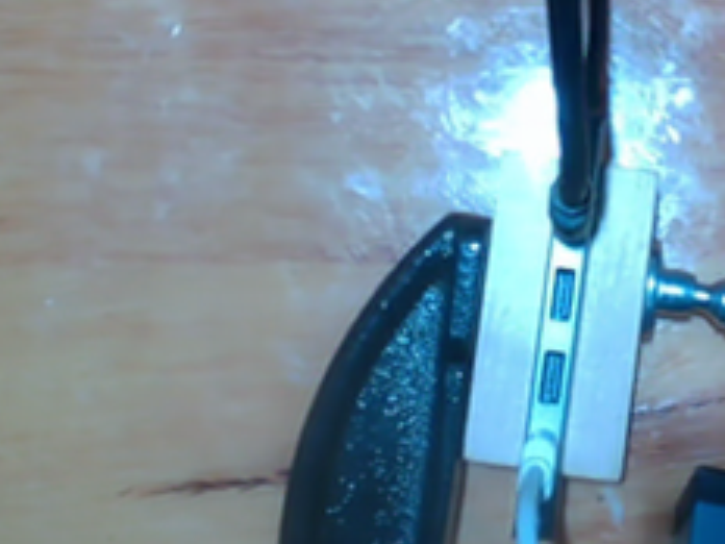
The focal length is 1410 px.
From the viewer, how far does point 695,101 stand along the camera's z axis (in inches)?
13.97

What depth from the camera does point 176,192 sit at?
37.6 centimetres

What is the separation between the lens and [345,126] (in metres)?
0.370

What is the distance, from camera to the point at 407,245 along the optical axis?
0.366 meters

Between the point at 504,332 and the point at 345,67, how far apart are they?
0.086 metres

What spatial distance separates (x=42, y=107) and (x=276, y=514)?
122 mm

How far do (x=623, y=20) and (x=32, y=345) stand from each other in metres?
0.174

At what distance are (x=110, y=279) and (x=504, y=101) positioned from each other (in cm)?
11.2

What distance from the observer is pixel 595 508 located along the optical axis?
356 millimetres

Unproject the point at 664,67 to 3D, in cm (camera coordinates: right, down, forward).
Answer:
(7.7, -5.3, 35.7)

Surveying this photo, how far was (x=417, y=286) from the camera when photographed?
1.140 feet

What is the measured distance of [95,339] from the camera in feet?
1.240

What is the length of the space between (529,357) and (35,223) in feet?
0.449

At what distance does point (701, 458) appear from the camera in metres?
0.352

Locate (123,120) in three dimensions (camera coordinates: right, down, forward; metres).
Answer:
(-0.062, -0.039, 0.379)

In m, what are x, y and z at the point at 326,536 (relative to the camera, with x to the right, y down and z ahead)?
(-0.009, 0.066, 0.355)

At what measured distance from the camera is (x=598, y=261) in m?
0.330

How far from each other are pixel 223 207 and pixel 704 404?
134 mm
